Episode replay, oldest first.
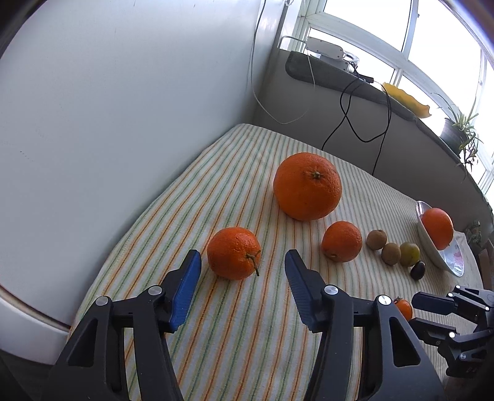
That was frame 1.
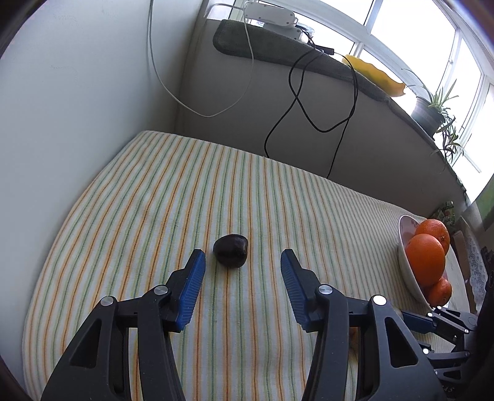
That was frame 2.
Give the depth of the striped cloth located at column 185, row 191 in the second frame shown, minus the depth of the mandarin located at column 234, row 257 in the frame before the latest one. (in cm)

6.1 centimetres

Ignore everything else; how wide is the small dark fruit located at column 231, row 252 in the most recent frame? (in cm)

approximately 2.4 centimetres

